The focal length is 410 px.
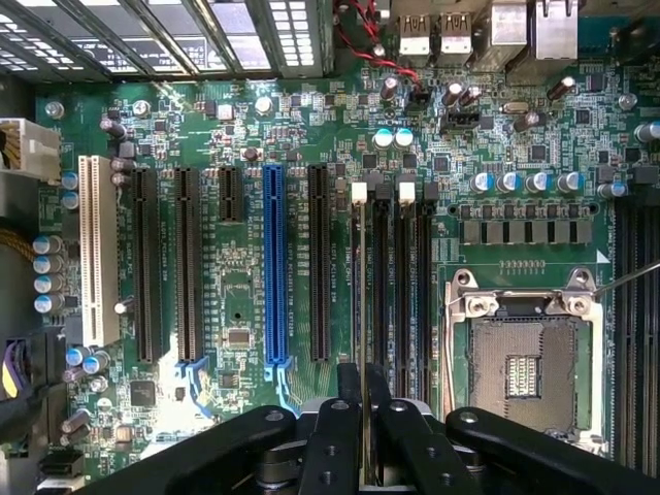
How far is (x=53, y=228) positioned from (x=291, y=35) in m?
0.144

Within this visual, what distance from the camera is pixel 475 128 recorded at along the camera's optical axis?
190 millimetres

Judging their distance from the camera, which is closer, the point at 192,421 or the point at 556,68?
the point at 556,68

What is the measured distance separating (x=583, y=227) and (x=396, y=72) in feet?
0.366

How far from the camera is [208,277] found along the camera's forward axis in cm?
19.4

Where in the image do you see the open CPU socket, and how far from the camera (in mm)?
[521, 360], 190 mm

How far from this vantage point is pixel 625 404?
190 millimetres

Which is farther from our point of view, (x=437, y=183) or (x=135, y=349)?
(x=135, y=349)

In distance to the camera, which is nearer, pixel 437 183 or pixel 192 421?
pixel 437 183

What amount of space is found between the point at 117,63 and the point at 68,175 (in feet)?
0.183

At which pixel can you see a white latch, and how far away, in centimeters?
(360,192), 17.4 centimeters

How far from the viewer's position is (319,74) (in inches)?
7.38

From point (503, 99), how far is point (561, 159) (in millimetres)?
39

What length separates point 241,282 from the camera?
19.4cm

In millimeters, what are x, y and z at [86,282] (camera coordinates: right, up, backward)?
(-109, -13, -180)

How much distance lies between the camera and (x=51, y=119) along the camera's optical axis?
193mm

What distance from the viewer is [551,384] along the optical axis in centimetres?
19.0

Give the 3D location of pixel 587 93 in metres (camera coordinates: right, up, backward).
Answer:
(0.121, 0.075, -0.189)

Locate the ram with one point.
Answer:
[360, 300]

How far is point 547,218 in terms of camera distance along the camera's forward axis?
0.624 ft
